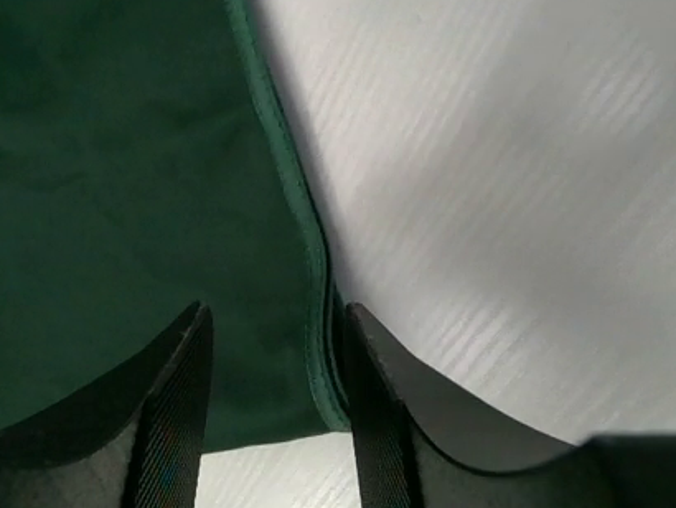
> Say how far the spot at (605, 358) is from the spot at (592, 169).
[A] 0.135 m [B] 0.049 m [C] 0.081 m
B
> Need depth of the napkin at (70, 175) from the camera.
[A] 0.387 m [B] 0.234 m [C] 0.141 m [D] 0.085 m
B
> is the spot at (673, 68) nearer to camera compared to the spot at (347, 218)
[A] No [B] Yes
B
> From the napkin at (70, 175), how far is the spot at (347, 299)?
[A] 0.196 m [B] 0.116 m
B
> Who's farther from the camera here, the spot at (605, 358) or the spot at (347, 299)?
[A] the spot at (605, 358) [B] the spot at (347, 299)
B
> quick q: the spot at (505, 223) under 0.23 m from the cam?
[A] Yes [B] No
A
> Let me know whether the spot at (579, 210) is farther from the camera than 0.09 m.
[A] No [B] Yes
B
